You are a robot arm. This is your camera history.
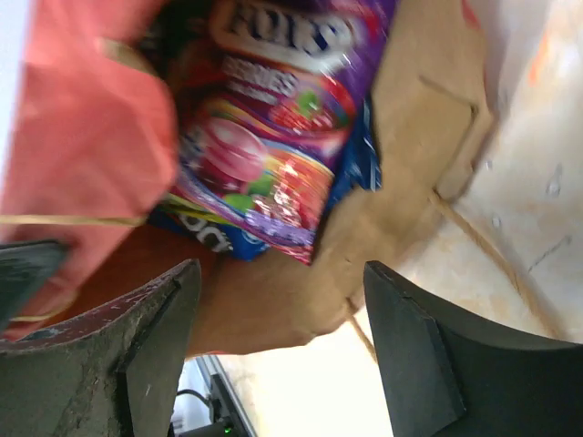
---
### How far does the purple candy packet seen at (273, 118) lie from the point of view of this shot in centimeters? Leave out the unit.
20.2

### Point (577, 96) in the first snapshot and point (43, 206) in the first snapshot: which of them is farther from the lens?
point (43, 206) in the first snapshot

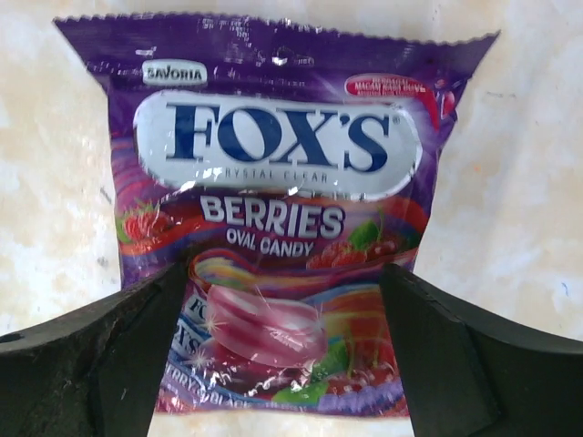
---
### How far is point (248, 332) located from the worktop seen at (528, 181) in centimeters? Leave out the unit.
13.5

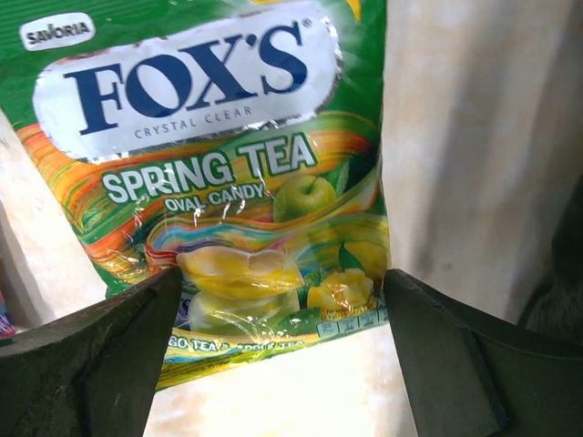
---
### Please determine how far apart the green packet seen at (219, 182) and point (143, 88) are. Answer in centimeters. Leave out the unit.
3.7

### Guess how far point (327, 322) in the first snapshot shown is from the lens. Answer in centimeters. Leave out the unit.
19.8

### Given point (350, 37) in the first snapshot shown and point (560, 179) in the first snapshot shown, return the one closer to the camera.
point (560, 179) in the first snapshot shown

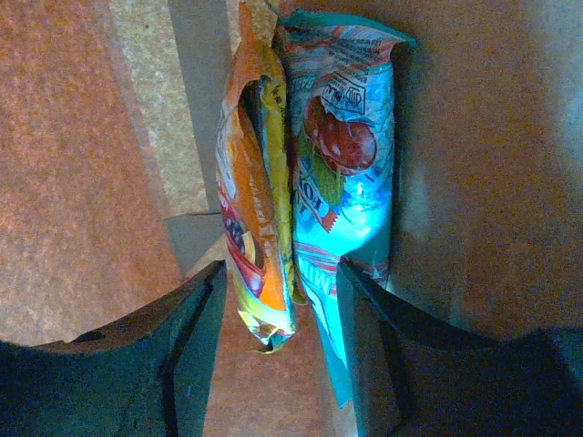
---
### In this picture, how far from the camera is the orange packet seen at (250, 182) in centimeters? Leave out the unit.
13.9

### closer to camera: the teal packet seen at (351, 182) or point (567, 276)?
point (567, 276)

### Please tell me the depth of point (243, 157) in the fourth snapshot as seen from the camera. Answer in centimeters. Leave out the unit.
13.7

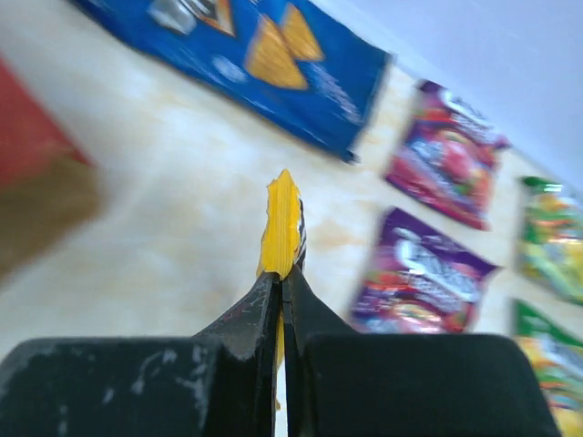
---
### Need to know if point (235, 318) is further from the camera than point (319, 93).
No

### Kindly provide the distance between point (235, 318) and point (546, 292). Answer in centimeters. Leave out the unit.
48.1

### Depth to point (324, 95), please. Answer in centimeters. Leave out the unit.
37.4

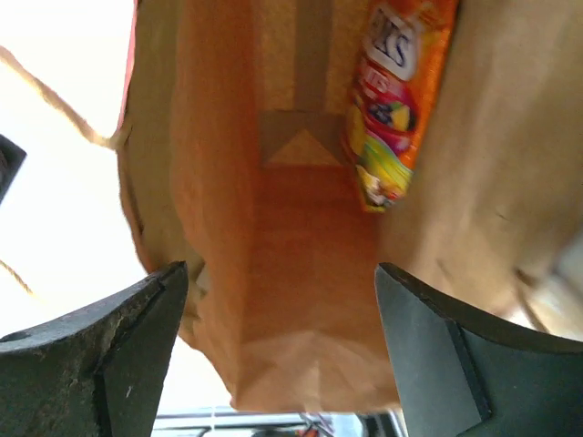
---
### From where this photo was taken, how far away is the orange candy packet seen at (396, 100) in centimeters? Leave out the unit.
24.9

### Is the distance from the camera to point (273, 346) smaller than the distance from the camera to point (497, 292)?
No

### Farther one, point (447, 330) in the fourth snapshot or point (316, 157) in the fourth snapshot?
point (316, 157) in the fourth snapshot

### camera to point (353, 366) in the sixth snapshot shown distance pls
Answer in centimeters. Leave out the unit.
22.4

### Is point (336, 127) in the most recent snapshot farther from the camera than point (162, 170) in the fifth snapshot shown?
Yes

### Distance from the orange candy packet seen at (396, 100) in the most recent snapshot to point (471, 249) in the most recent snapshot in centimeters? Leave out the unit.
12.1

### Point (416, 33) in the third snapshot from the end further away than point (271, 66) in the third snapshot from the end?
No

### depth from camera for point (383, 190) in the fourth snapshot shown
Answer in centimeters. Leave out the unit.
11.1

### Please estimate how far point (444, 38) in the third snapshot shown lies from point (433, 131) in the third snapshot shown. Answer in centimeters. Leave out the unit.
3.7

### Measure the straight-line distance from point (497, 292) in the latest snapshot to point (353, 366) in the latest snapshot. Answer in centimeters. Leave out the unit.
10.2

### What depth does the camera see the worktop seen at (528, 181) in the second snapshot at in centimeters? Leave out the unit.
15.2

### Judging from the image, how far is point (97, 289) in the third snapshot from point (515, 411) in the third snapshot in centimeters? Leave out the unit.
16.9

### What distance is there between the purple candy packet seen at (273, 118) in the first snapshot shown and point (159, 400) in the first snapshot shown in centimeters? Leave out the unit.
15.1

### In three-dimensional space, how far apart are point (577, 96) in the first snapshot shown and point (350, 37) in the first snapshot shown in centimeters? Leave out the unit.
10.8

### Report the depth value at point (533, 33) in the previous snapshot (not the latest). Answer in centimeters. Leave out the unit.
38.2

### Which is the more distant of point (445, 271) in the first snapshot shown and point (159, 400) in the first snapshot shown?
point (445, 271) in the first snapshot shown

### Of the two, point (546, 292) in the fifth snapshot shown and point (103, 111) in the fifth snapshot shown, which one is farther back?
point (546, 292) in the fifth snapshot shown

